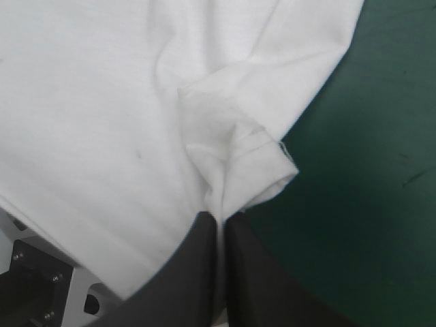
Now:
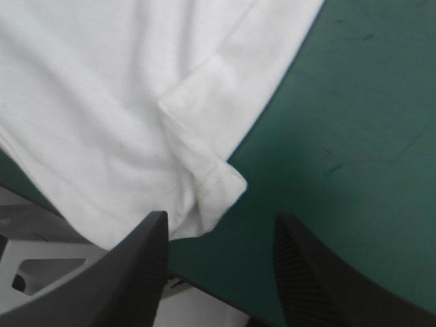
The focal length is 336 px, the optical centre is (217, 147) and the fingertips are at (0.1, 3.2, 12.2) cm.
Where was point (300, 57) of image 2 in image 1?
[356, 40]
